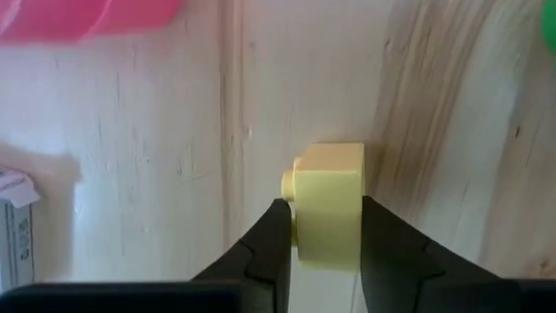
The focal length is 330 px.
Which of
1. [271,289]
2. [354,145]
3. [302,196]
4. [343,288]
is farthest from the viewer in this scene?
[343,288]

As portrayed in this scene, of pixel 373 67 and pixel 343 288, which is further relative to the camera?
pixel 343 288

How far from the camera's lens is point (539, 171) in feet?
0.358

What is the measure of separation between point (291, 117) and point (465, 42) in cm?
6.2

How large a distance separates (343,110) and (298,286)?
0.254 ft

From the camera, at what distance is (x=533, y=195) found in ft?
0.366

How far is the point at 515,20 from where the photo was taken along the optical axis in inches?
3.86

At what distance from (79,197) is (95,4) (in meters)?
0.105

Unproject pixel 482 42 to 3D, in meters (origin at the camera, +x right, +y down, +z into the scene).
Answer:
(0.065, -0.036, 0.102)

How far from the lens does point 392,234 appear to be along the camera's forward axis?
7.7 centimetres

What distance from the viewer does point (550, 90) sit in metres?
0.101

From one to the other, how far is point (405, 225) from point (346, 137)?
45 mm

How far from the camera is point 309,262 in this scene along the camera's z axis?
9.9 cm

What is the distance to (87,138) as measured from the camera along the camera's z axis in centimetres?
14.3

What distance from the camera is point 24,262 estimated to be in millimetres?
164

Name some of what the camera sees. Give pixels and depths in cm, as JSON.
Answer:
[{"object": "small yellow plastic brick", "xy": [328, 204], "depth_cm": 9.3}]

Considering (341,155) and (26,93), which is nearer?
(341,155)

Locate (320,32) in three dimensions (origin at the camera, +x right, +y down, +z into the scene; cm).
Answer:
(1.4, -4.2, 11.1)
